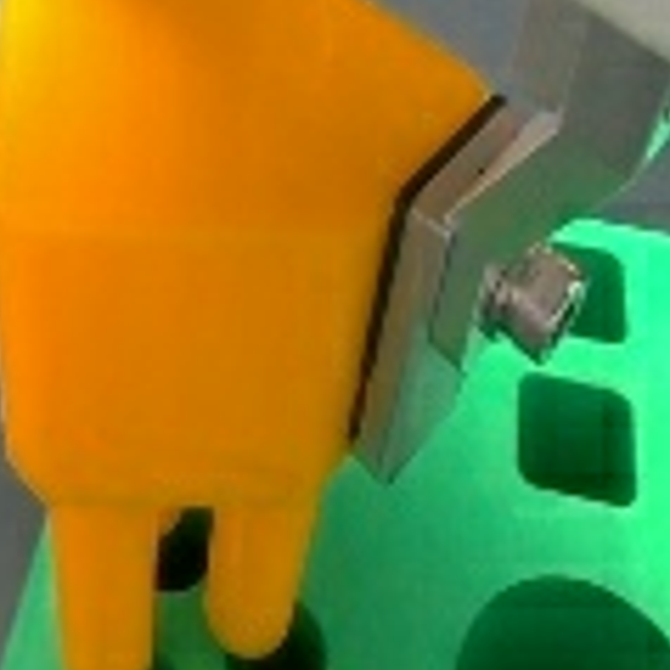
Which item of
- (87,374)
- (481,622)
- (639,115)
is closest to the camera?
(639,115)

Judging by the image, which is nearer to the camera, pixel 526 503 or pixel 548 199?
pixel 548 199

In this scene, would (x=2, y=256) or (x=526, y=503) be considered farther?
(x=526, y=503)

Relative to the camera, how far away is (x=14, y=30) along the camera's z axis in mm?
127

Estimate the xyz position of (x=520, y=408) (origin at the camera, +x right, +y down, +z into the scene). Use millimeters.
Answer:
(47, 15, 239)

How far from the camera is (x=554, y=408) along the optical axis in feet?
0.786

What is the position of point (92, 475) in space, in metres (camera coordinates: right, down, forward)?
(-0.038, 0.016, 0.133)

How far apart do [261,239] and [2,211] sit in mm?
35

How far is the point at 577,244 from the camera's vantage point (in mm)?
261

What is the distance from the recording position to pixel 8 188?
11.3cm

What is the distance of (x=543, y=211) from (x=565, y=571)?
0.105 metres

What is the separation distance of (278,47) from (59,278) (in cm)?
4.3

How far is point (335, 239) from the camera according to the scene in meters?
0.121

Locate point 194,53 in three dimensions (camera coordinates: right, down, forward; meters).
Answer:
(-0.021, -0.031, 0.131)

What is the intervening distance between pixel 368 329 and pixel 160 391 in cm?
3.1

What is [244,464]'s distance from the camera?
13.8 cm

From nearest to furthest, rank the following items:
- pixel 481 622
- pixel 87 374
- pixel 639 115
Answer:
pixel 639 115 → pixel 87 374 → pixel 481 622

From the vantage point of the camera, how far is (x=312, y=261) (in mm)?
123

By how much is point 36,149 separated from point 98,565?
0.063m

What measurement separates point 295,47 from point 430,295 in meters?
0.035

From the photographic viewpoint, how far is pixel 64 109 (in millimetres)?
121

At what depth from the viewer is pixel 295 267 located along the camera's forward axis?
0.123m

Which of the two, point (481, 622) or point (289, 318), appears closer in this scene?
point (289, 318)
